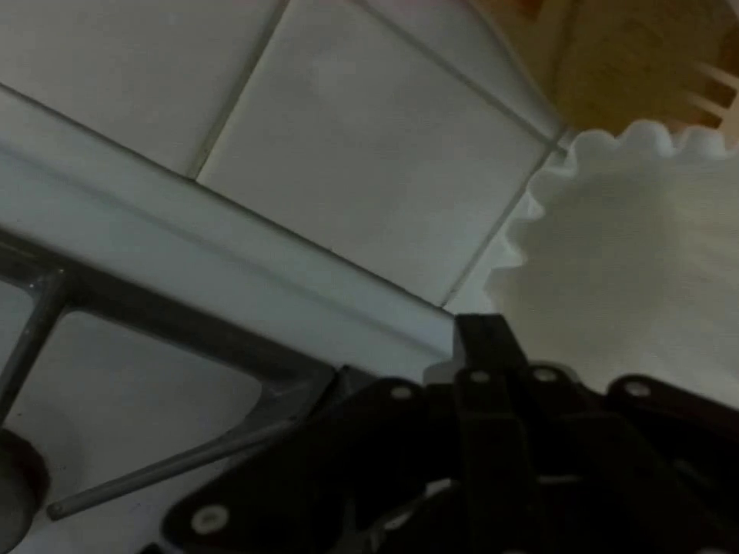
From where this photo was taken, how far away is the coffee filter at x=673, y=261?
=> 22.7 cm
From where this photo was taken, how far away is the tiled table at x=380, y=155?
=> 21.3 cm
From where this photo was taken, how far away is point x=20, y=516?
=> 24.6 cm
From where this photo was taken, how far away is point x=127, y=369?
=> 25.3 cm
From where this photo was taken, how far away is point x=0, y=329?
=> 24.0 cm
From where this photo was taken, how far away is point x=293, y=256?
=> 22.3 cm
